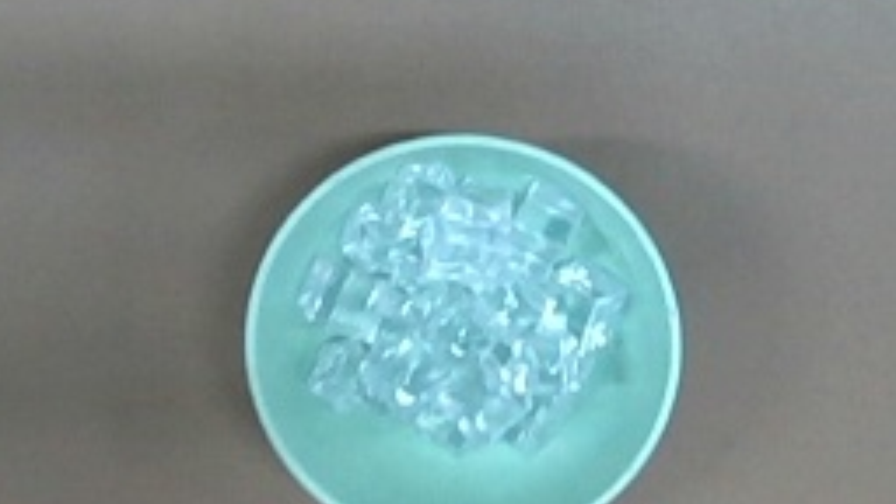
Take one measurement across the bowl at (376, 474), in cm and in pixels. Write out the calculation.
Actual span ≈ 13.5 cm
Edge pixels: (246, 344), (680, 344)
Apparent span = 680 - 246 = 434 px
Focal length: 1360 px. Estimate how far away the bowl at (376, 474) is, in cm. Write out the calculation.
Distance from the camera = focal length * actual span / apparent span = 1360 * 13.5 / 434 = 42.3 cm
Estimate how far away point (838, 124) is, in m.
0.451
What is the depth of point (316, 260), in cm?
43.0
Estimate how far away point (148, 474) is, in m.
0.484
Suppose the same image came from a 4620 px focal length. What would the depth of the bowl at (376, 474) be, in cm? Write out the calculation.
Distance from the camera = focal length * actual span / apparent span = 4620 * 13.5 / 434 = 143.7 cm
